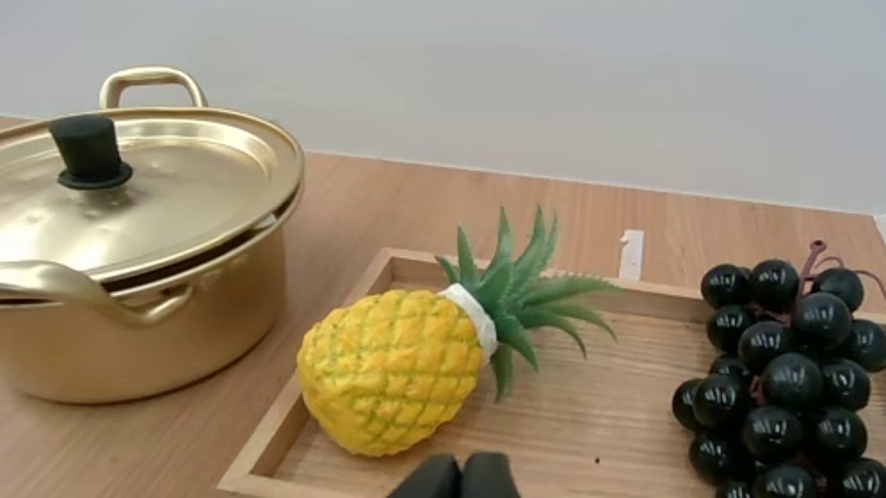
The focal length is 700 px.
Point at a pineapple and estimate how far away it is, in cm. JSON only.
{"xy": [390, 363], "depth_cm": 23.5}
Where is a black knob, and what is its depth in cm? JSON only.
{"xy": [86, 139], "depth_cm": 28.1}
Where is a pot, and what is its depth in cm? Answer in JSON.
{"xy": [130, 264], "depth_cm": 24.9}
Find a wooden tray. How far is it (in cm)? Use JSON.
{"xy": [587, 433], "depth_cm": 28.3}
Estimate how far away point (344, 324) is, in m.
0.242
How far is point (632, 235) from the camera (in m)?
0.428
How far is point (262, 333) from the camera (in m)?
0.326
